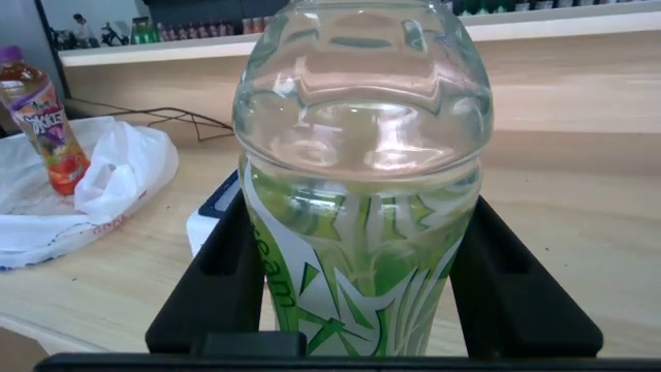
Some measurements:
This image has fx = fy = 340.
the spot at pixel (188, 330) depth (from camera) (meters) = 0.07
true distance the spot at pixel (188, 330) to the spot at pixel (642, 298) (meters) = 0.35
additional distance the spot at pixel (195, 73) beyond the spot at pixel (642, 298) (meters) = 0.44
